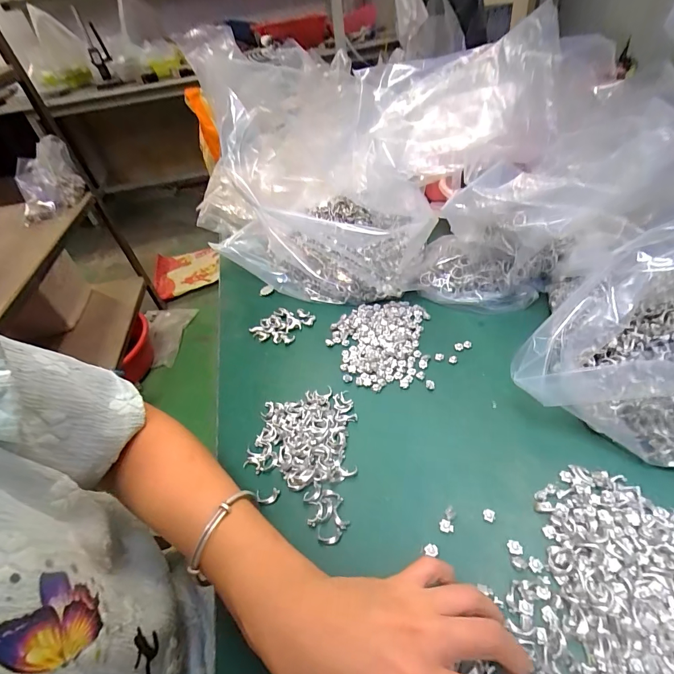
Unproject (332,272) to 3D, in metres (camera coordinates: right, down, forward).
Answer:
(-0.006, -0.086, 0.502)

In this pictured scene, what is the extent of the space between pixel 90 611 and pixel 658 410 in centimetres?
40.9

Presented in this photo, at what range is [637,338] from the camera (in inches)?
12.96

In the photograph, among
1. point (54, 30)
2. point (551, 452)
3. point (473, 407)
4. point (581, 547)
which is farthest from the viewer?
point (54, 30)

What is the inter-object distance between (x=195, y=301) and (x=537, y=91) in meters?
1.566

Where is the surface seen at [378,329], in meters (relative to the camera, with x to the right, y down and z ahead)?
(0.051, -0.008, 0.455)

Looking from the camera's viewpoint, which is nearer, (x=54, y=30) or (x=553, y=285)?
(x=553, y=285)

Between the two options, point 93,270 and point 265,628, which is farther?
point 93,270

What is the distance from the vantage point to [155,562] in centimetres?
31.6

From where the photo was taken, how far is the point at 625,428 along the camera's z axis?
31.1 cm

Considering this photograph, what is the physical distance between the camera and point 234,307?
0.530 metres

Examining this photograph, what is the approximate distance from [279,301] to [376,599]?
392 millimetres

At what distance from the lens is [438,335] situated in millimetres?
442

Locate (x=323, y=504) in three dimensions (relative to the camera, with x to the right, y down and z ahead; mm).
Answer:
(-12, 141, 310)

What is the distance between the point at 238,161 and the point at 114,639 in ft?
1.627

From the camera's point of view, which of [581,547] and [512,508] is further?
[512,508]

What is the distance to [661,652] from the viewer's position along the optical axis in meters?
0.213

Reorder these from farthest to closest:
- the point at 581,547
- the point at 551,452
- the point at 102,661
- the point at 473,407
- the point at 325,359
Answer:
the point at 325,359 > the point at 473,407 > the point at 551,452 > the point at 581,547 > the point at 102,661

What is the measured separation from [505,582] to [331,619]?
137mm

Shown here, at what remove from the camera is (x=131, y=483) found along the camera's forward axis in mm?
282

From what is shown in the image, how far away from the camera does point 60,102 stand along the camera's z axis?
6.691 feet

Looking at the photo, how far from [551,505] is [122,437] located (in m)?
0.333

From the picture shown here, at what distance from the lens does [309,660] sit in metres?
0.186
